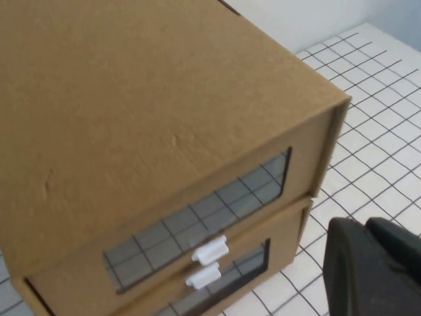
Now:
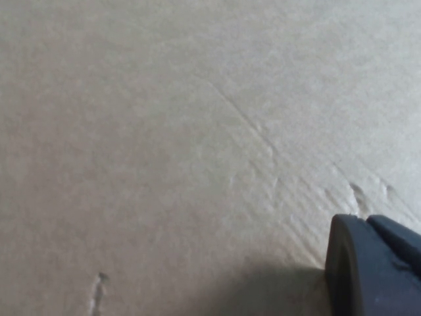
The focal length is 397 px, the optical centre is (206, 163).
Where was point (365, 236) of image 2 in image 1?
on the gripper
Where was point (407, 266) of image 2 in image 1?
on the gripper
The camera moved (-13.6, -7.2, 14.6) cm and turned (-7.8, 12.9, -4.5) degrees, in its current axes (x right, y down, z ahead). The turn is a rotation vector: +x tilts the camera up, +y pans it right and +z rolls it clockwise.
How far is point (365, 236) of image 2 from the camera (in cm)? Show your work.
Same point in image 1: it moves with the camera, so can't triangulate
Depth ≈ 10.3 cm
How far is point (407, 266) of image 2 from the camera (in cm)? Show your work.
Same point in image 1: it moves with the camera, so can't triangulate
Depth ≈ 8.9 cm
